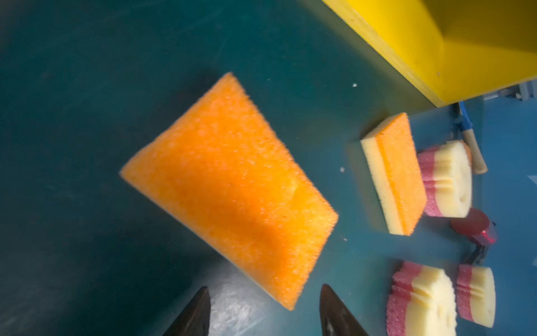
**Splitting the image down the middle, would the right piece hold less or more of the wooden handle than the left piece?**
more

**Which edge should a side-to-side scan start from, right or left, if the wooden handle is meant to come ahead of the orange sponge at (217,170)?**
right

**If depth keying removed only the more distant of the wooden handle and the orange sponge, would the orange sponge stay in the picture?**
yes

